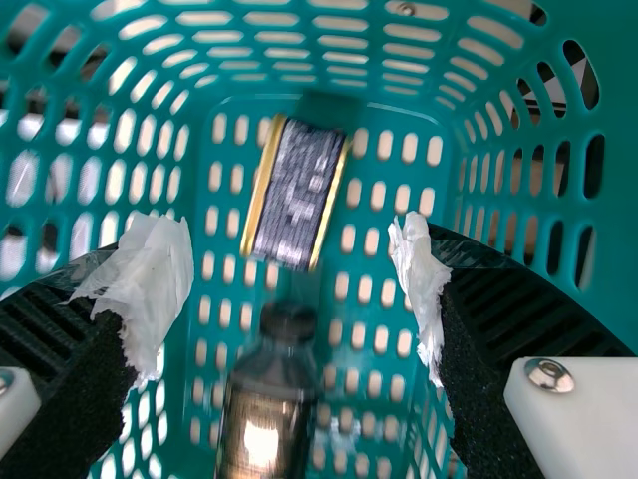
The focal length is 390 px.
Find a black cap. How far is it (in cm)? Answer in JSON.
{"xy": [286, 321], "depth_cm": 26.0}
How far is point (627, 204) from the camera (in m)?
0.12
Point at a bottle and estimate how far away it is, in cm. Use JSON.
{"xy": [273, 389], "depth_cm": 24.8}
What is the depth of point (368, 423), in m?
0.31
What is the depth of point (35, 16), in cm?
16.4
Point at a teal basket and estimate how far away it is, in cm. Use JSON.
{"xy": [492, 127], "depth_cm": 21.4}
